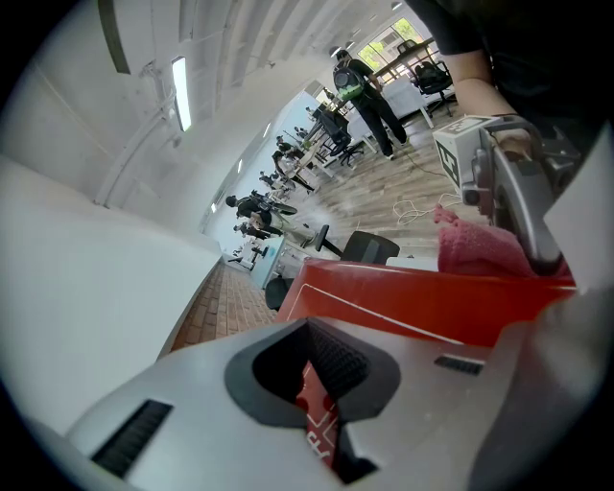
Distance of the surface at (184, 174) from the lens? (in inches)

86.2 in

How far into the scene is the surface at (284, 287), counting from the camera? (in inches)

42.5 in

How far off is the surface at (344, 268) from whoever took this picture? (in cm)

12.5 cm

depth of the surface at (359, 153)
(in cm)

275.7 cm

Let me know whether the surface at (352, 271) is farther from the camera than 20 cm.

nope

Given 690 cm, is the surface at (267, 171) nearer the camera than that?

yep

